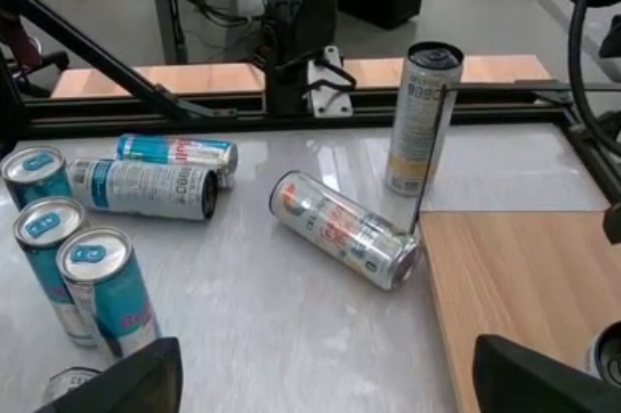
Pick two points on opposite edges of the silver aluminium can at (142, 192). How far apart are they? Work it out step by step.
True size ≈ 5.4 cm
Endpoints: (141, 214), (145, 163)
Apparent size = sqrt((145 - 141)^2 + (214 - 163)^2) = 51 px
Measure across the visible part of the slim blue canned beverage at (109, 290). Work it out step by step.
True size ≈ 4.9 cm
Endpoints: (78, 306), (141, 275)
Apparent size = sqrt((141 - 78)^2 + (306 - 275)^2) = 70 px
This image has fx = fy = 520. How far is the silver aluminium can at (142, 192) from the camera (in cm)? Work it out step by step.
Depth = focal length * true size / apparent size = 520 * 5.4 / 51 = 55.1 cm
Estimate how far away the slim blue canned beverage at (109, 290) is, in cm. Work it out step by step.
Depth = focal length * true size / apparent size = 520 * 4.9 / 70 = 36.4 cm
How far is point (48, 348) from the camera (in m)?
0.473
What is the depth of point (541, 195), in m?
0.594
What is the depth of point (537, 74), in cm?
77.5
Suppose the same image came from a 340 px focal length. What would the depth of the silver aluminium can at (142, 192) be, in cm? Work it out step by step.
Depth = focal length * true size / apparent size = 340 * 5.4 / 51 = 36.0 cm
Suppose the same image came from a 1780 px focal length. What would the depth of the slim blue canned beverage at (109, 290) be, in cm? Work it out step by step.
Depth = focal length * true size / apparent size = 1780 * 4.9 / 70 = 124.6 cm
